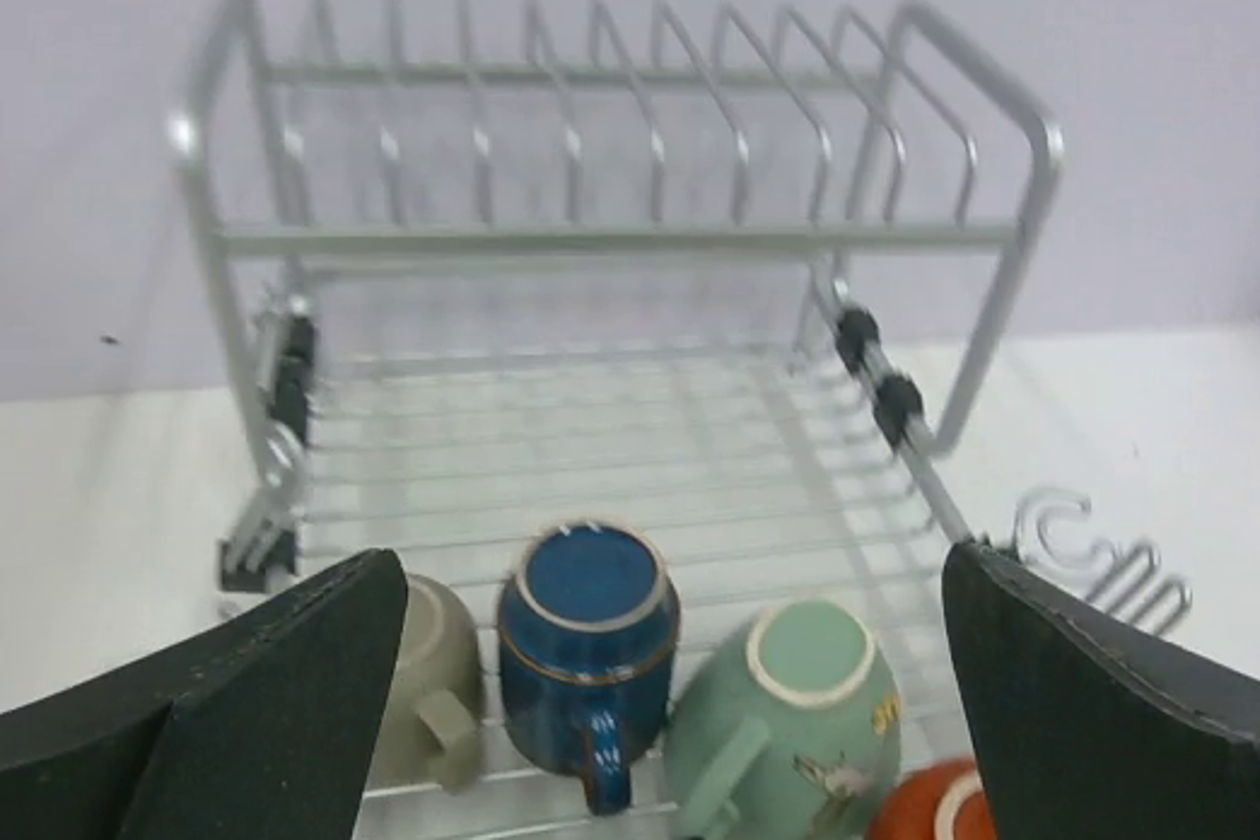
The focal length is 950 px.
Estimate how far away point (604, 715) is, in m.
0.32
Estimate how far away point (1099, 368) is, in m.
0.66
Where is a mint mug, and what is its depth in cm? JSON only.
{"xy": [783, 727], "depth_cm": 30.8}
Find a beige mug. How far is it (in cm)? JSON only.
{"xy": [428, 737], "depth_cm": 32.0}
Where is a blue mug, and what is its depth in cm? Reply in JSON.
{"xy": [590, 604], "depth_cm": 30.7}
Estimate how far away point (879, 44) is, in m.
0.47
